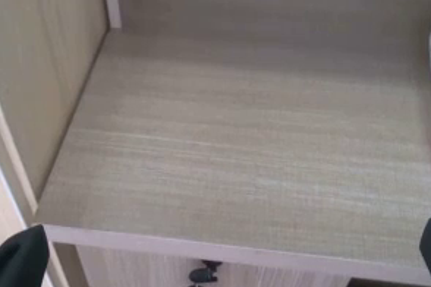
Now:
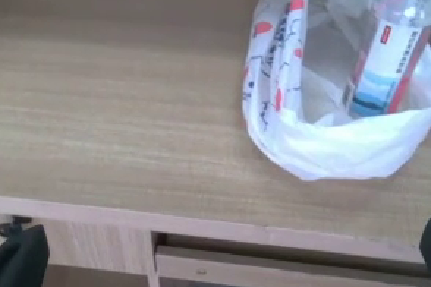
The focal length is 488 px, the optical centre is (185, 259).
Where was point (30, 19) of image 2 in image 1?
[181, 42]
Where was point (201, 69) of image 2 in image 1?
[378, 99]
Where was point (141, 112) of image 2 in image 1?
[329, 146]
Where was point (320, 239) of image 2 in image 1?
out of view
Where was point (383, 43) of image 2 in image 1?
out of view
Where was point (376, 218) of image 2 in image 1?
out of view
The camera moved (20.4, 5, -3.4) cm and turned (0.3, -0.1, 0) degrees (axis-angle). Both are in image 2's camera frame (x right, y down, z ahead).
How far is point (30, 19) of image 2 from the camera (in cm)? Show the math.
Same point in image 1: (181, 42)
Lens distortion: small
With the camera's turn undone = (181, 42) rotated by (-0.3, 0.1, 0) degrees = (182, 45)
Shift in x = 182 − 30 = 152 px
Pixels from centre = 182 − 185 = -3 px
Depth = (focal length × move right − pixels from centre × move ahead) / shift = (488 × 20.4 − (-3) × (-3.4)) / 152 = (9955.2 − 10.2) / 152 = 9945 / 152 = 65.4 cm
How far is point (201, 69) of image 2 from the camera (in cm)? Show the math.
Same point in image 1: (378, 99)
Lens distortion: small
With the camera's turn undone = (378, 99) rotated by (-0.3, 0.1, 0) degrees = (379, 102)
Shift in x = 379 − 201 = 178 px
Pixels from centre = 379 − 185 = 194 px
Depth = (focal length × move right − pixels from centre × move ahead) / shift = (488 × 20.4 − 194 × (-3.4)) / 178 = (9955.2 − (-659.6)) / 178 = 10614.8 / 178 = 59.6 cm
